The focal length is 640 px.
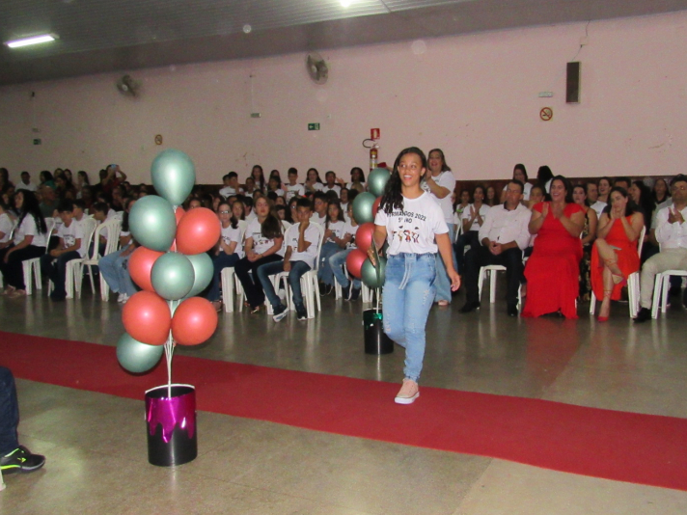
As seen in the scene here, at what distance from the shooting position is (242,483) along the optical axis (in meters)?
2.65

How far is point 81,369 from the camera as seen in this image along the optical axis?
449 centimetres

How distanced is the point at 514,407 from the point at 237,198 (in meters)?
5.02

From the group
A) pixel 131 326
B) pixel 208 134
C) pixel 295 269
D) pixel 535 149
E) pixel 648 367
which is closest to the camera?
pixel 131 326

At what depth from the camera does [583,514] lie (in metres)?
2.30

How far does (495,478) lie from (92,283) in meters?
6.61

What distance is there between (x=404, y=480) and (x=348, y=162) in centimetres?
884

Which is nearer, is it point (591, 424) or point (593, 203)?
point (591, 424)

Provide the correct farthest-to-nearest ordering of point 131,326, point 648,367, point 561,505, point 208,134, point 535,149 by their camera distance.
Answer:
point 208,134, point 535,149, point 648,367, point 131,326, point 561,505

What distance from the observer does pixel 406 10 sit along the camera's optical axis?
8629 mm

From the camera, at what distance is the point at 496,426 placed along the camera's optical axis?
3165 millimetres

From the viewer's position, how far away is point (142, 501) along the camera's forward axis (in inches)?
100

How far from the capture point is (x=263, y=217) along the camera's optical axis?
6491mm

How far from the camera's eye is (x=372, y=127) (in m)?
10.8

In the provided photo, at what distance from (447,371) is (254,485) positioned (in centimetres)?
187

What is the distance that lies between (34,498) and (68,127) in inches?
513

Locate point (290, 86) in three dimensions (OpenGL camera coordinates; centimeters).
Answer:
(-93, 305, -1147)

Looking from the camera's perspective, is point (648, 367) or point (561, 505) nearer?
point (561, 505)

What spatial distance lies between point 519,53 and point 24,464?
8.70 metres

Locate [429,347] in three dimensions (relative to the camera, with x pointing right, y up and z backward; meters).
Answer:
(0.65, -0.68, -4.82)

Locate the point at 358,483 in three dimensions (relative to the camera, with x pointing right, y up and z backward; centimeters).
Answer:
(6, -91, -261)

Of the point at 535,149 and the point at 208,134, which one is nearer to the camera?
the point at 535,149

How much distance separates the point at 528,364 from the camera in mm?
4303
